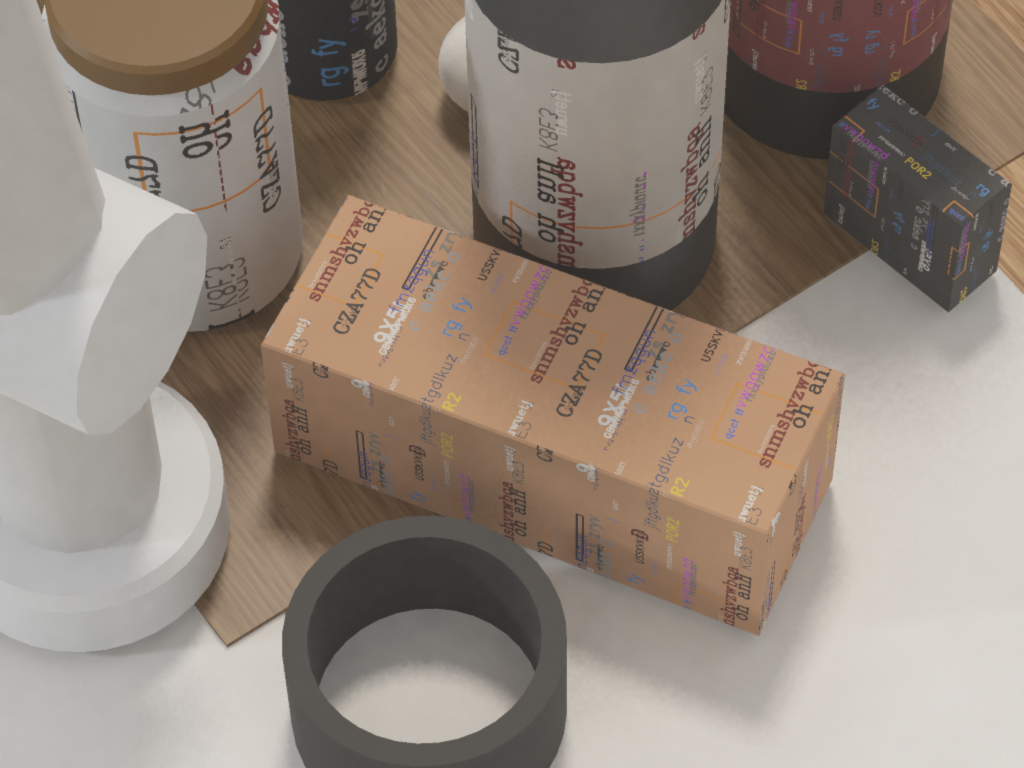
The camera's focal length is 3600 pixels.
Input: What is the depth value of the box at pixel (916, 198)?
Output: Approximately 4.1 feet.
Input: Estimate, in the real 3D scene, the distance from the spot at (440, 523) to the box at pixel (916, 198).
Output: Approximately 0.7 feet.
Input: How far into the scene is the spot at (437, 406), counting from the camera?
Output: Approximately 3.9 feet.
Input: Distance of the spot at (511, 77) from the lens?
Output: Approximately 3.9 feet.
